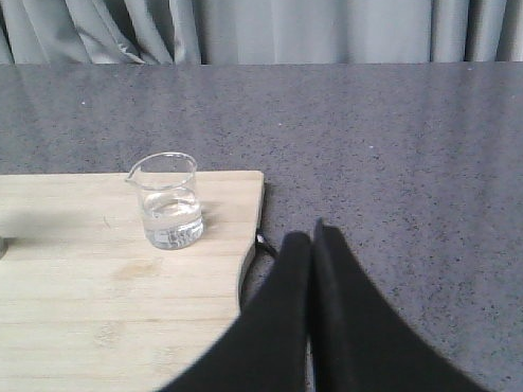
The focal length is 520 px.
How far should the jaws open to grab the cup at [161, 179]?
~4.3 cm
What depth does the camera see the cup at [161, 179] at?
~41.0 cm
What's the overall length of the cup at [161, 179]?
~7.5 cm
